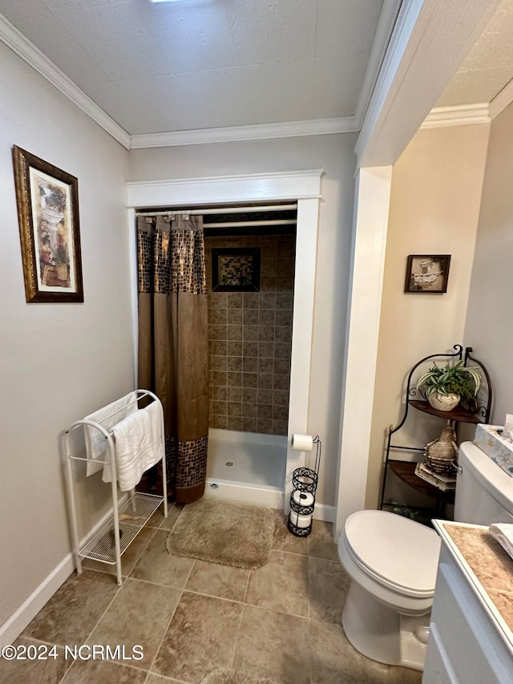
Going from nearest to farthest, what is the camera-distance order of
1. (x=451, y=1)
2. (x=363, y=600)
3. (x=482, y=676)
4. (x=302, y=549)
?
(x=482, y=676) → (x=451, y=1) → (x=363, y=600) → (x=302, y=549)

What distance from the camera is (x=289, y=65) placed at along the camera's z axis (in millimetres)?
1181

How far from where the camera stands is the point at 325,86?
4.23 ft

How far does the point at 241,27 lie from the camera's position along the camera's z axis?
3.35 ft

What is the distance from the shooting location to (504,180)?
134cm

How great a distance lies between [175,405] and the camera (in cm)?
194

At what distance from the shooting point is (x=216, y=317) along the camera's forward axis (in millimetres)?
2754

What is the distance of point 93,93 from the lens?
1.37 m

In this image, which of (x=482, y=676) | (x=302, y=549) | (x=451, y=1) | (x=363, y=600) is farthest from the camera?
(x=302, y=549)

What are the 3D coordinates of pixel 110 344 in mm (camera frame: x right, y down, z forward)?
(-878, 14, 1676)

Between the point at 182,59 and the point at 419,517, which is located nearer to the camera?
the point at 182,59

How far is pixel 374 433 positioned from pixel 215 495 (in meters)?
1.20

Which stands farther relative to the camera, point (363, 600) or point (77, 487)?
point (77, 487)

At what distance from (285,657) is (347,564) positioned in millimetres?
458

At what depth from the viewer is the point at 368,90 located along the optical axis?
1249mm

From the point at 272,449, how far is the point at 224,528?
0.97 m

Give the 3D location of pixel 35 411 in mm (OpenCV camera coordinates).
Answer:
(-972, 307, 1229)

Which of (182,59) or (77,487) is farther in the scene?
(77,487)

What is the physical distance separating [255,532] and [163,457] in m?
0.73

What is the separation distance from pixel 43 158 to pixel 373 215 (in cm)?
155

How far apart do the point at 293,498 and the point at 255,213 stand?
2021 mm

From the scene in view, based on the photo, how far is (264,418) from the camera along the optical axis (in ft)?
9.14

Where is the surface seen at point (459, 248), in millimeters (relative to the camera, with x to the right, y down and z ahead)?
(1121, -517, 1541)
